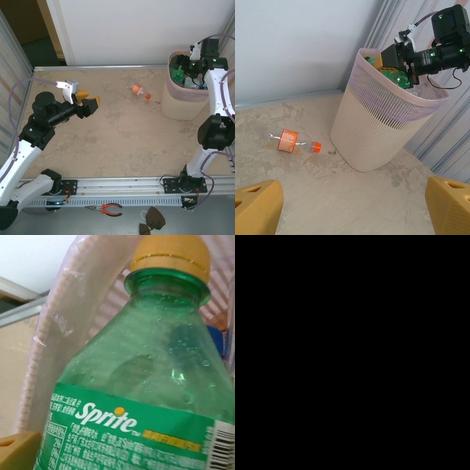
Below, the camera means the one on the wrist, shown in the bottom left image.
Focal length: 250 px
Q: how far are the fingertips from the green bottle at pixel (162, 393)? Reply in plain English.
The green bottle at pixel (162, 393) sits 3.5 centimeters from the gripper's fingertips.
